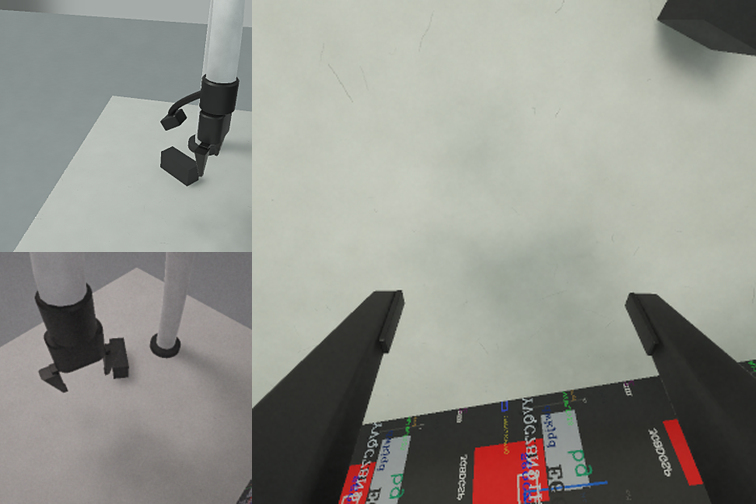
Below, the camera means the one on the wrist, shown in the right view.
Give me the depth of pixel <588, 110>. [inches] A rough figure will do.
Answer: 8
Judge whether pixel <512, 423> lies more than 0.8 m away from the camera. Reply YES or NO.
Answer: NO.
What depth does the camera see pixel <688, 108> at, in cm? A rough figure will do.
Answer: 21
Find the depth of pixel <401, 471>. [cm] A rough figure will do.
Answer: 50
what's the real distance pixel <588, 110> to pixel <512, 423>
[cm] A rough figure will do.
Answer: 48
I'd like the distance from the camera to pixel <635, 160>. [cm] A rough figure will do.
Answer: 24
